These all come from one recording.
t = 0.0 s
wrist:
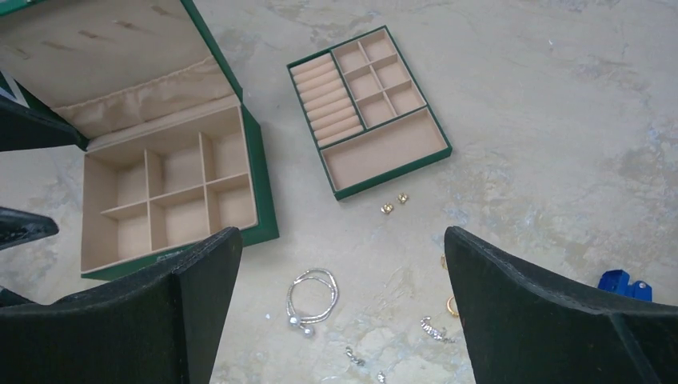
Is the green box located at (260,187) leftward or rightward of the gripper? Left.
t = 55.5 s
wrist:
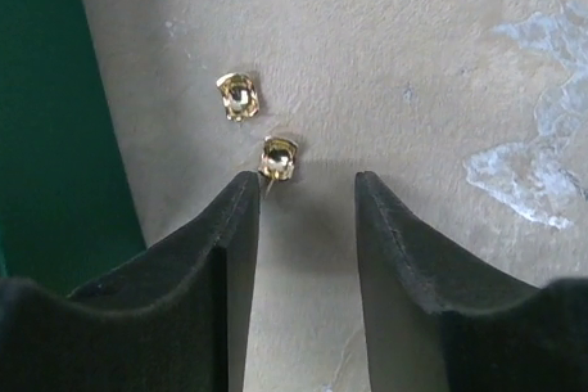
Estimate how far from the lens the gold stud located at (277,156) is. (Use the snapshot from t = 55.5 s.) 154mm.
